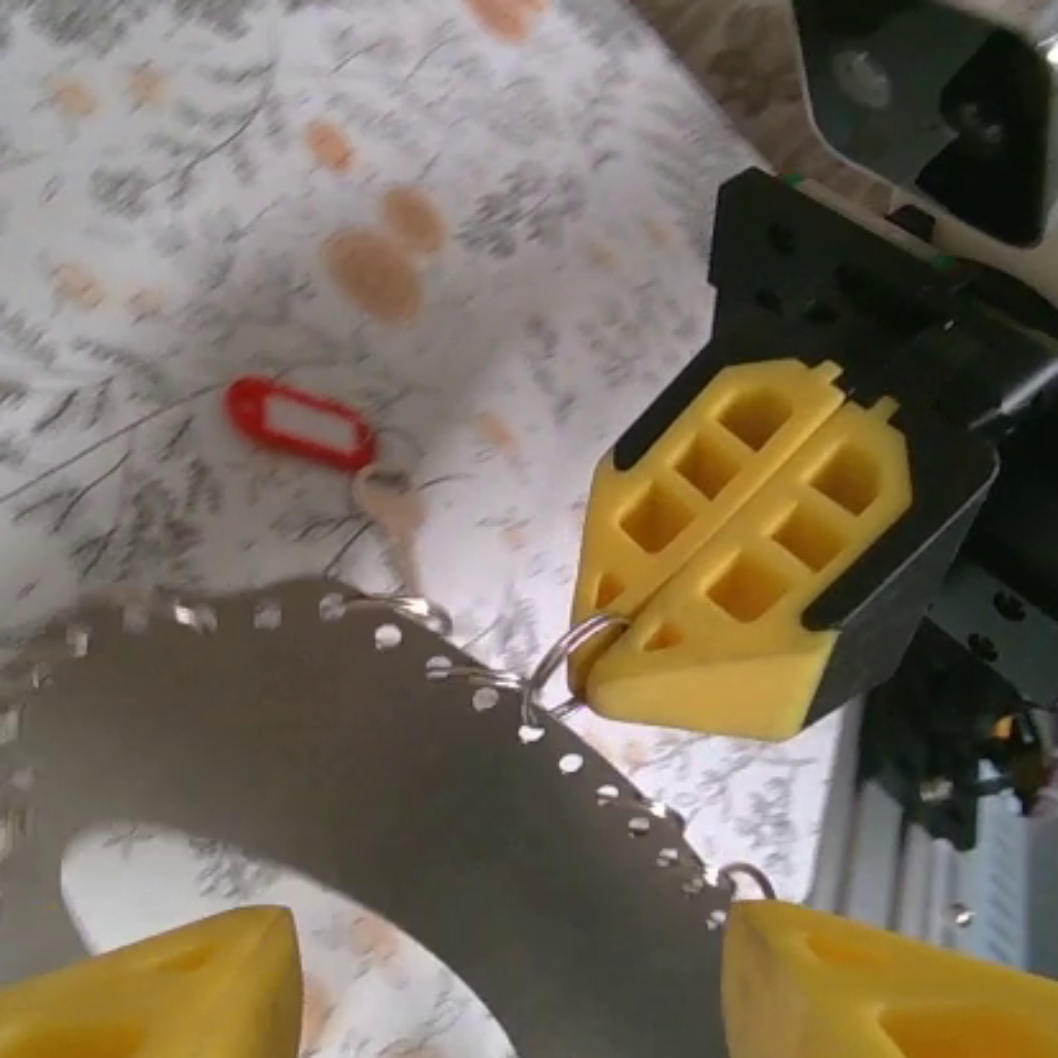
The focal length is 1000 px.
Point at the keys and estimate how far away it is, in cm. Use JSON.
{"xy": [302, 425], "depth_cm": 29.4}
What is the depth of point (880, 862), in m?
0.39
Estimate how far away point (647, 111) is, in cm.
53.3
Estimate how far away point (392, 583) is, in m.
0.29
